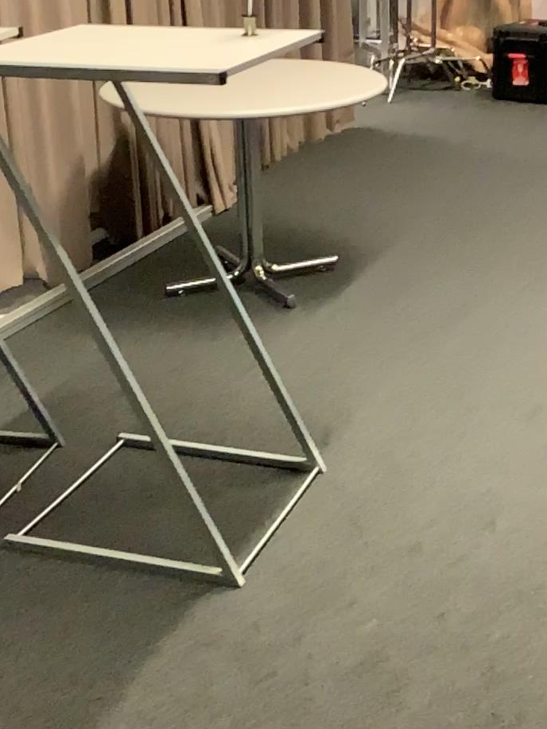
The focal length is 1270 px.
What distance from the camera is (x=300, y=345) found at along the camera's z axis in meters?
4.06

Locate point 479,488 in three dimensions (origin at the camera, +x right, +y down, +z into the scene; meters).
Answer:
(0.51, 0.31, 3.11)

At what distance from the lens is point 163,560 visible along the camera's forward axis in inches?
113

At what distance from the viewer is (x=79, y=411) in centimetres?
362

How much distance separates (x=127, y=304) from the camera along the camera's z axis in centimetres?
447

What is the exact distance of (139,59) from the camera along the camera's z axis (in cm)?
279

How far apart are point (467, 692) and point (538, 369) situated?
161 centimetres

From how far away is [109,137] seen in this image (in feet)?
16.0

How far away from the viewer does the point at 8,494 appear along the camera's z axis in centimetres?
316

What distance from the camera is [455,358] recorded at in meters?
3.91

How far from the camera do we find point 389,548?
2.87 meters

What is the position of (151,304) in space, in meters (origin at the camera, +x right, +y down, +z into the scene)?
(-0.43, -0.21, 4.46)

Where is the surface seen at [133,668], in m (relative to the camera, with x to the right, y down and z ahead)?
(-0.27, 0.60, 2.49)
